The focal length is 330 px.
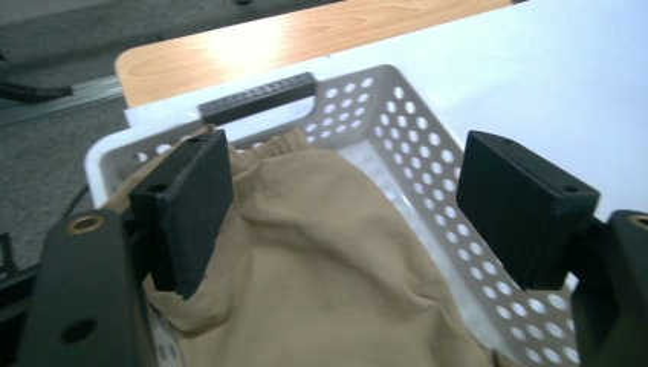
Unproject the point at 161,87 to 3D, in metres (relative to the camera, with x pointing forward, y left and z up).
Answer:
(0.326, 0.160, 0.094)

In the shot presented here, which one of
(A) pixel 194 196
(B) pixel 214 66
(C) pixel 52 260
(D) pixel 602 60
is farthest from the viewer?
(D) pixel 602 60

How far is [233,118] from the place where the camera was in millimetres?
210

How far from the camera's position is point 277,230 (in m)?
0.19

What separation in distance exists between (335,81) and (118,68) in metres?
0.24

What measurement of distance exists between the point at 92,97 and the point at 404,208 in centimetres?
116.1

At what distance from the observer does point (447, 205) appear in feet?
0.79

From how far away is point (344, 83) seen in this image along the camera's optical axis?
0.763ft

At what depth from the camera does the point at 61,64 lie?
1.08 metres

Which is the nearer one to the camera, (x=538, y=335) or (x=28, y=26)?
(x=538, y=335)

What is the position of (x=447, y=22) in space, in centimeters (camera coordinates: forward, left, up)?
(42.6, -16.2, 20.8)

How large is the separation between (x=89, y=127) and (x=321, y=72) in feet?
3.51

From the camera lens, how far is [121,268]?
0.06 metres

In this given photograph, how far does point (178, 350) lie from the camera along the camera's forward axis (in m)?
0.17

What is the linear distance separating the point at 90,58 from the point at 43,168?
41.9cm

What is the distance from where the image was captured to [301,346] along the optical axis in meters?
0.18

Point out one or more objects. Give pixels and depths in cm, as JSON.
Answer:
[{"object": "cloth", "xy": [306, 253], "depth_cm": 19.3}, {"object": "dark handle", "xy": [255, 95], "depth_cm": 20.8}]

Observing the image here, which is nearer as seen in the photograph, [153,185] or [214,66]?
[153,185]
